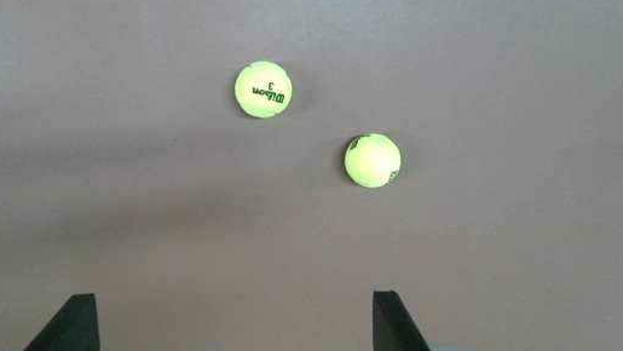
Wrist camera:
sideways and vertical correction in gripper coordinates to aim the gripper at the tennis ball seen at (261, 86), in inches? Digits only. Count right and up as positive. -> [0.4, 2.6]
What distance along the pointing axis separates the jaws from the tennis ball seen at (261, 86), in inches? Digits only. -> 15.5
